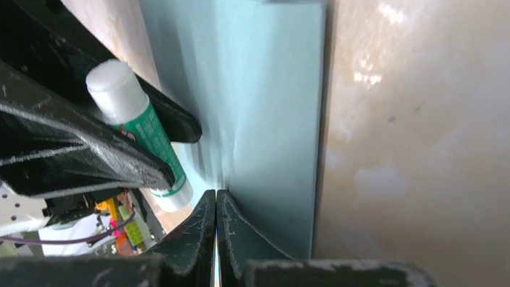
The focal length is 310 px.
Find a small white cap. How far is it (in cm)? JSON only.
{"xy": [119, 96], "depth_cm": 11.0}
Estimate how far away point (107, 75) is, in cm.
11.0
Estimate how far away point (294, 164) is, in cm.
8.7
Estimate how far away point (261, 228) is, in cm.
12.6
